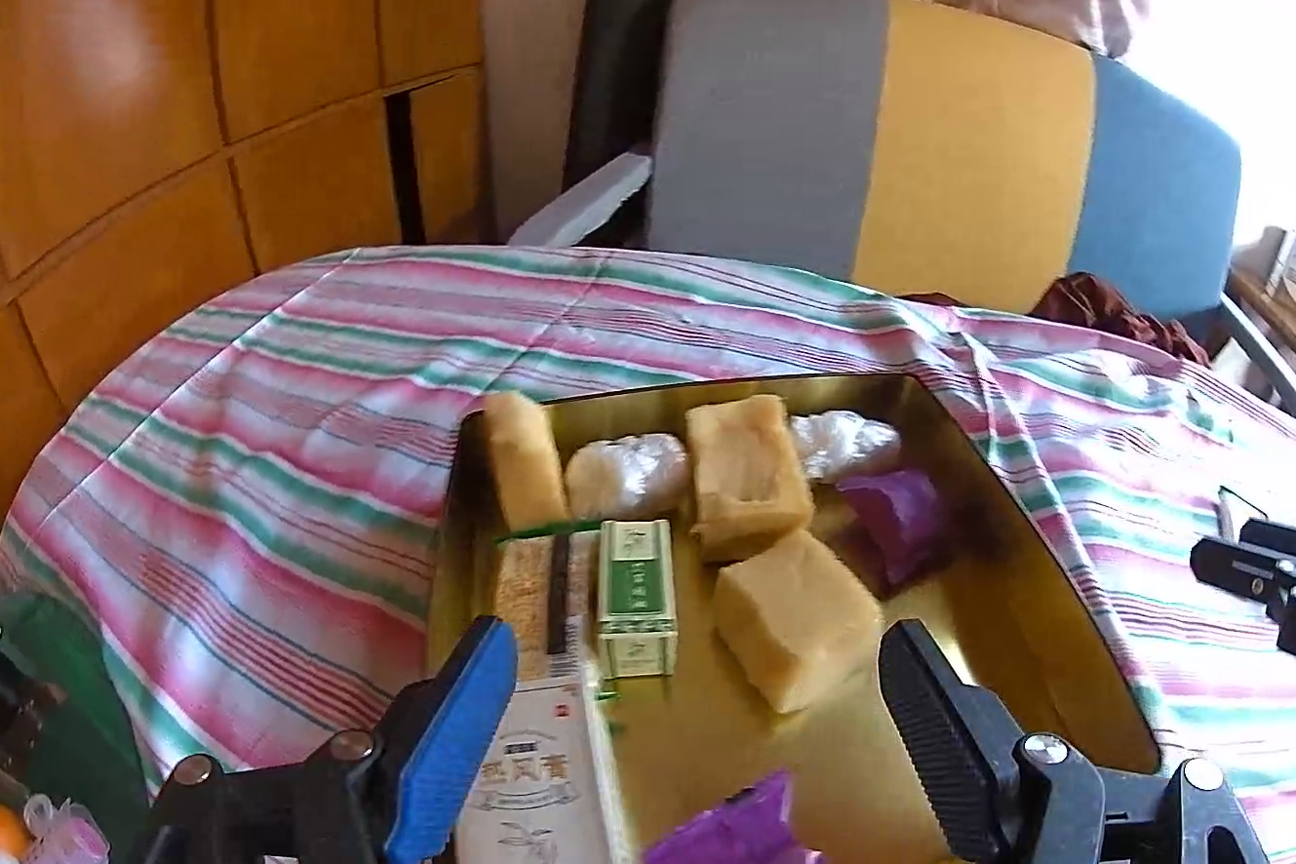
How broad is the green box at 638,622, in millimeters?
33

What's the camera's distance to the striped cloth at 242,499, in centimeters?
31

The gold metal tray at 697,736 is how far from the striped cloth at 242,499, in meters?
0.32

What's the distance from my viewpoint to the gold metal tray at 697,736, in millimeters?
237

